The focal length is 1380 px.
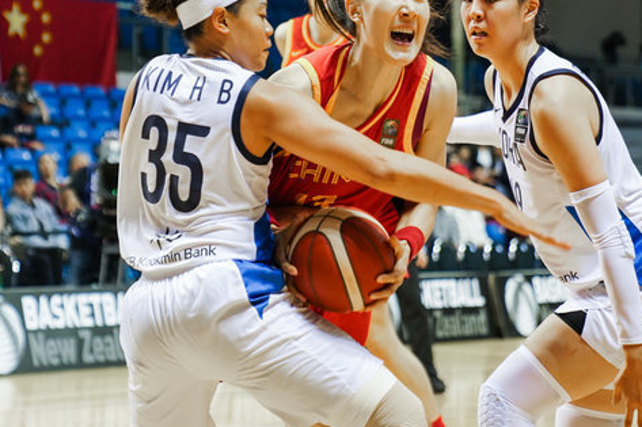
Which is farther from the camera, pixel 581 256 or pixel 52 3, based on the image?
pixel 52 3

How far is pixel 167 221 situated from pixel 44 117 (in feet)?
39.4

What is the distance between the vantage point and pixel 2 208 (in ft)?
41.2

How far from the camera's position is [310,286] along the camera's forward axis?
11.2ft

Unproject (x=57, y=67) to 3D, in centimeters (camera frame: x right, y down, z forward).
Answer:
(-304, -169, 1620)

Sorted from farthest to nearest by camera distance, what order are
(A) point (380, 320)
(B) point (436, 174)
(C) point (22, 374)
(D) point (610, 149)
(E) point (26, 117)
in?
(E) point (26, 117) → (C) point (22, 374) → (A) point (380, 320) → (D) point (610, 149) → (B) point (436, 174)

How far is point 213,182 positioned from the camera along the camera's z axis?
3384 millimetres

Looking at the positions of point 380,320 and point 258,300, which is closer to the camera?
point 258,300

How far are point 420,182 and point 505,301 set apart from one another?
11.1 m

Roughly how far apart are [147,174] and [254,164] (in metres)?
0.27

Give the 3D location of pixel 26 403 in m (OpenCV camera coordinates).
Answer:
(-1.95, 1.26, 9.26)

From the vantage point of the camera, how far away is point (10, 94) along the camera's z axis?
582 inches

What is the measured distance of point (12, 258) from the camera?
40.2 ft

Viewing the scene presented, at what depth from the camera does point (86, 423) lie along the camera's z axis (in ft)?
26.9

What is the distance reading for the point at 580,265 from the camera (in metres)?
3.98

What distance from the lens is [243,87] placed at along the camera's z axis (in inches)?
132

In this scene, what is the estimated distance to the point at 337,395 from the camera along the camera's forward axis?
3.25 m

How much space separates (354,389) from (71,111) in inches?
522

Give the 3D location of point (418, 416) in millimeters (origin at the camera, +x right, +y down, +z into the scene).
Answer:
(237, 495, 3346)

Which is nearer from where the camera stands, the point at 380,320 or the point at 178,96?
the point at 178,96

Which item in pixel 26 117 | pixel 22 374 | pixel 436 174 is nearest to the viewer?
pixel 436 174

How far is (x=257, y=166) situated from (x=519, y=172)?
943 millimetres

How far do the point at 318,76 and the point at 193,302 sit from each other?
3.46ft
